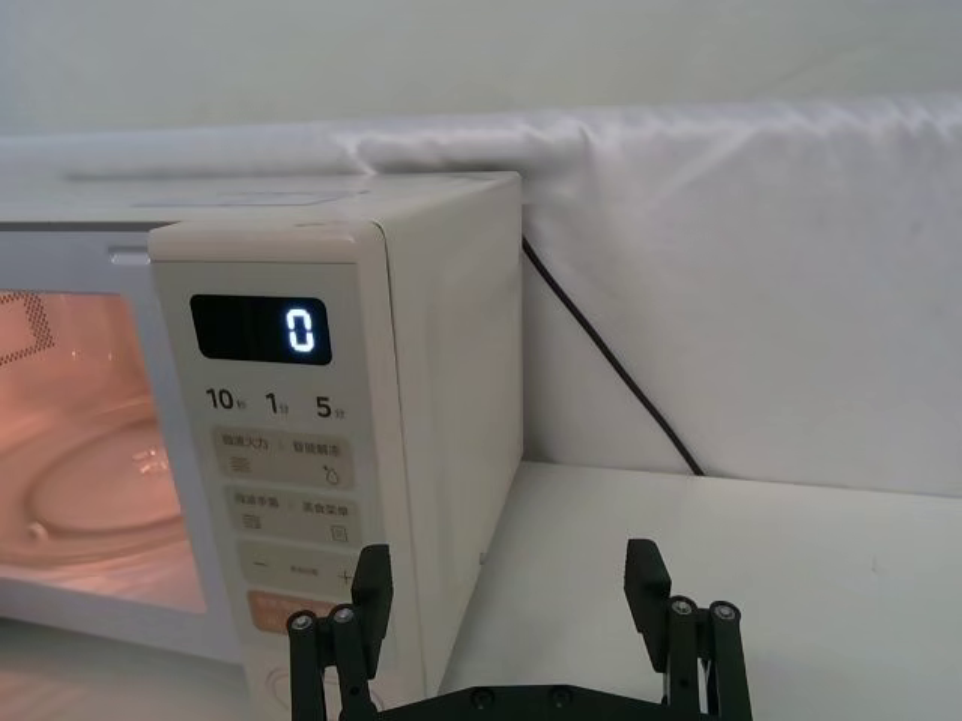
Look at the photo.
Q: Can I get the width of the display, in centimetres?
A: 2.3 cm
